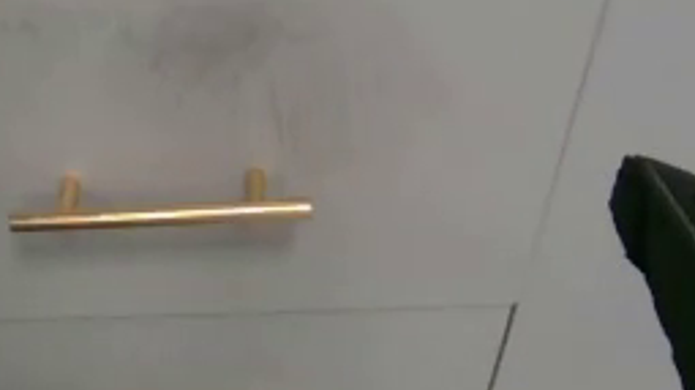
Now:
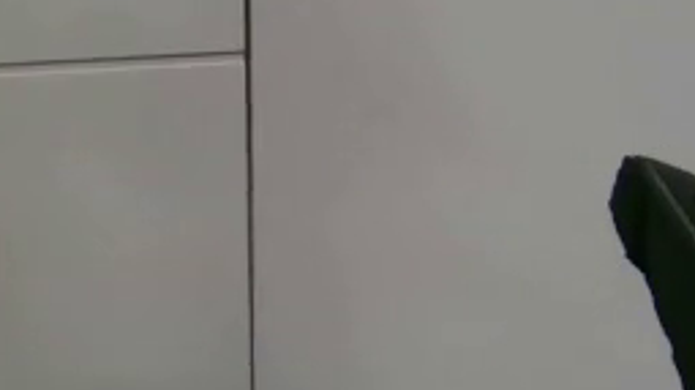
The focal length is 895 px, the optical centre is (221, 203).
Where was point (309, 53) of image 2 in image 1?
out of view
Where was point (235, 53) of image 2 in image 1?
out of view
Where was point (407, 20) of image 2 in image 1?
out of view
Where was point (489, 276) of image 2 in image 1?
out of view
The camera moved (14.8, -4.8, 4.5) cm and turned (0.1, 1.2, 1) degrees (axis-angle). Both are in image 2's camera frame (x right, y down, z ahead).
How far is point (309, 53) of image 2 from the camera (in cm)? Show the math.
Same point in image 1: out of view, so can't triangulate
Estimated depth ≈ 34.0 cm
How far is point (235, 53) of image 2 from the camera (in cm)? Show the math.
Same point in image 1: out of view, so can't triangulate
Estimated depth ≈ 34.0 cm
